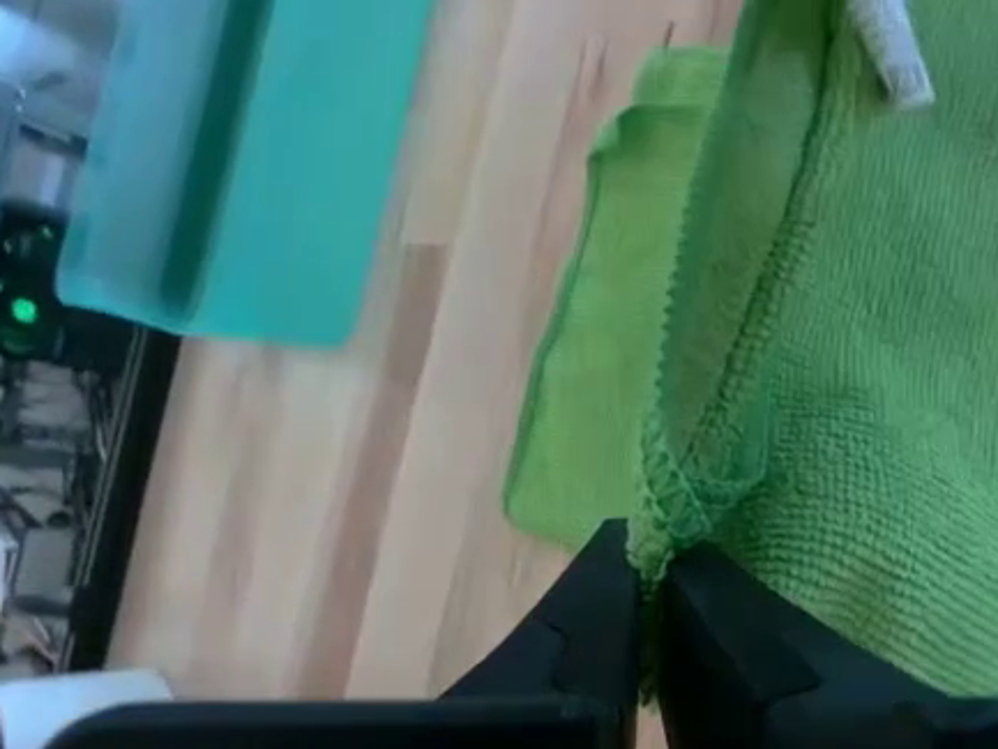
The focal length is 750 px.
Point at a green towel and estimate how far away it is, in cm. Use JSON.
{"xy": [577, 445], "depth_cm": 23.4}
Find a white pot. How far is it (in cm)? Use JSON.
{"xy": [35, 706], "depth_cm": 33.4}
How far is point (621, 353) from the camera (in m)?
0.23
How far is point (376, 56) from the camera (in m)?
0.31
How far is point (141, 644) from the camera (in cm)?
41.4
